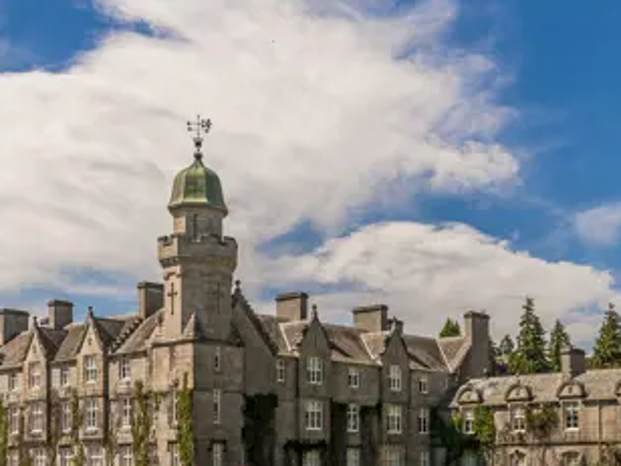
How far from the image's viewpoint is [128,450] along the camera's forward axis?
2994 inches

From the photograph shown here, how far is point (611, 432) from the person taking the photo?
245 ft

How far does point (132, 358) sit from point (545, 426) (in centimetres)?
2667

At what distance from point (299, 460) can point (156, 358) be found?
11566 millimetres

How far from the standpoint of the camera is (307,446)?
78601mm

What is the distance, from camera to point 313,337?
80.0 m

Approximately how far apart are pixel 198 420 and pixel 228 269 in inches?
354

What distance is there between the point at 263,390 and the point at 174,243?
35.8ft

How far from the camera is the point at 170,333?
2879 inches

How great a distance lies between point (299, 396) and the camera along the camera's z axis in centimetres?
7820

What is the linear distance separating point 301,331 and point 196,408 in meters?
10.6

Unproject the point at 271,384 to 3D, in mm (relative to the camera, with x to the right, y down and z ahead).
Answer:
(-2418, 9328, 76345)

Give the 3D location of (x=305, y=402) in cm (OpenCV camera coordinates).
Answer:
(-32, 1078, 7868)

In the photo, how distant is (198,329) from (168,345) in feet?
8.34

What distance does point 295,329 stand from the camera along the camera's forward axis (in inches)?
3141

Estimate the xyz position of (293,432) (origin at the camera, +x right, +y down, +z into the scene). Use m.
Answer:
(-1.07, 12.52, 77.58)

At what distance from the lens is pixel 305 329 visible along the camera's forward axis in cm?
7933

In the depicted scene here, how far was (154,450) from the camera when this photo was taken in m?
73.6
